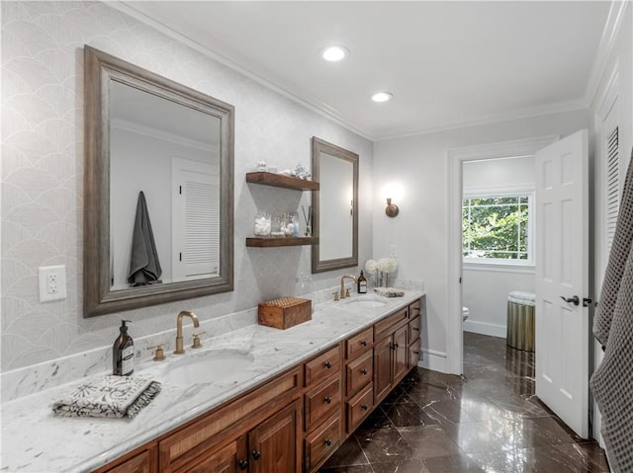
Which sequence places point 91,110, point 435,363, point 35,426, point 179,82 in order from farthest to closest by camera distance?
1. point 435,363
2. point 179,82
3. point 91,110
4. point 35,426

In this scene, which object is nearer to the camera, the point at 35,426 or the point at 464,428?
the point at 35,426

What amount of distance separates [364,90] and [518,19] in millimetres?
1085

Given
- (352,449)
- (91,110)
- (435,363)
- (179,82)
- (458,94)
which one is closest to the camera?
(91,110)

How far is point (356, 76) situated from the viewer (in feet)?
7.68

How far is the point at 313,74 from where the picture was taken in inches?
90.9

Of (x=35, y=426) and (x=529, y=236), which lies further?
(x=529, y=236)

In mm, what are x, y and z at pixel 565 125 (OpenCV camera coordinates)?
(2080, -926, 2850)

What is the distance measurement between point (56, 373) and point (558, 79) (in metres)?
3.33

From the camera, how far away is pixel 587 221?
235 centimetres

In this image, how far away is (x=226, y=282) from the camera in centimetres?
203

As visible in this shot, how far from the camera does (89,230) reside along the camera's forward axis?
4.64 feet

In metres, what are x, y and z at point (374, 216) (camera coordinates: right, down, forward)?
(0.64, -0.22, 3.79)

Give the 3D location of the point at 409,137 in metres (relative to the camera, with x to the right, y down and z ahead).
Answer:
(0.98, -1.04, 3.57)

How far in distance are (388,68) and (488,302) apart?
370 cm

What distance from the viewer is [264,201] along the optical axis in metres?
2.34

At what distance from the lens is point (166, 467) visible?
111 centimetres

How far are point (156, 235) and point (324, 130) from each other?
1.80 meters

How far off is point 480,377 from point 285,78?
3192mm

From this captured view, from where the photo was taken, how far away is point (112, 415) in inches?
43.2

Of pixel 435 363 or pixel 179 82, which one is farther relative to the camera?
pixel 435 363

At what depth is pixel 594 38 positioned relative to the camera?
186cm

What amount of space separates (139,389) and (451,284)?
9.52ft
